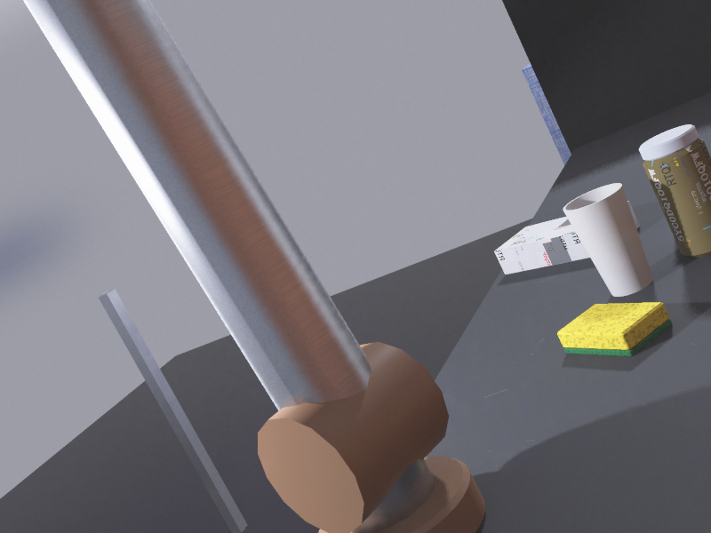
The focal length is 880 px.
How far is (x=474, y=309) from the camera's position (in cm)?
441.2

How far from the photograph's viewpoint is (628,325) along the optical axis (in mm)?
814

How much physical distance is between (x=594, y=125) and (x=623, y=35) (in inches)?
7.92

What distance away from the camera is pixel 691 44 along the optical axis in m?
1.828

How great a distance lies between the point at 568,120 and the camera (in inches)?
77.56

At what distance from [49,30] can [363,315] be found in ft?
15.806

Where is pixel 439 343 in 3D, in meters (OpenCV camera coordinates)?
(0.395, 0.362, 4.164)

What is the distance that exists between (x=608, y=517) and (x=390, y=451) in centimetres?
15.3

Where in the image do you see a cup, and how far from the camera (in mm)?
(611, 238), 942 mm

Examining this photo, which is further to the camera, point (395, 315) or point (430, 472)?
point (395, 315)

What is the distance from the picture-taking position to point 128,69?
0.606 meters

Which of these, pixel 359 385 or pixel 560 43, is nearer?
pixel 359 385

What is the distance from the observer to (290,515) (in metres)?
3.119

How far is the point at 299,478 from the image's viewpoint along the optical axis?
643mm

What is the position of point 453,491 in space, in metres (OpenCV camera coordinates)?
(0.072, 0.165, 0.649)

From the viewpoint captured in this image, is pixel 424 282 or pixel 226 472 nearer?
pixel 226 472

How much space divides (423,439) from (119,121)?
1.037 ft

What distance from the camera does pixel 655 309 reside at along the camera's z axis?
824mm
